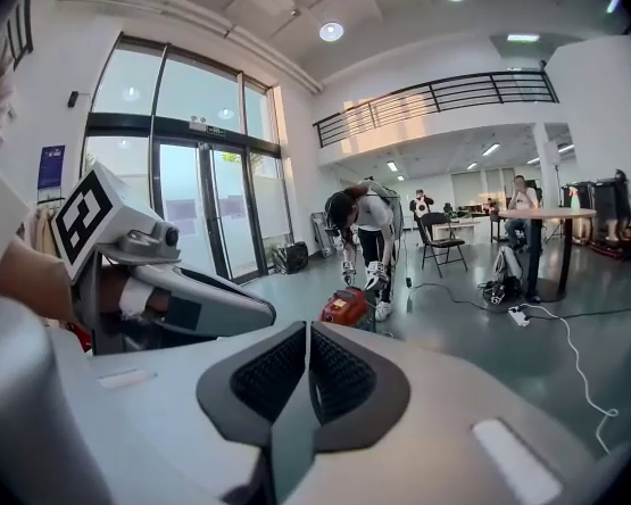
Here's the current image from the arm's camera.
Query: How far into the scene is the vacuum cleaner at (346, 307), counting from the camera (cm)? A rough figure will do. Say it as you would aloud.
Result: Ninety centimetres
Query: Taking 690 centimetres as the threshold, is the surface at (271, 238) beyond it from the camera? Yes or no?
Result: No
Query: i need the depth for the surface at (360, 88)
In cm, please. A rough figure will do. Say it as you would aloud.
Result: Three hundred fourteen centimetres
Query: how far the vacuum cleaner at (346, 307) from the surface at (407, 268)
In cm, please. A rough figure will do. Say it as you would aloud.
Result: One hundred ninety-eight centimetres
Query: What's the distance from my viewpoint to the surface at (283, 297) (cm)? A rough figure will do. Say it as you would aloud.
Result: Two hundred seventeen centimetres
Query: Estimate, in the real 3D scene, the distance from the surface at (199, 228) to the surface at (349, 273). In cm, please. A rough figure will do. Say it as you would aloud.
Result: Two hundred twenty-four centimetres
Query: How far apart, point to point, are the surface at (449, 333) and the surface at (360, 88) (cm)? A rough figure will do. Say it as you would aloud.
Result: Five hundred twelve centimetres
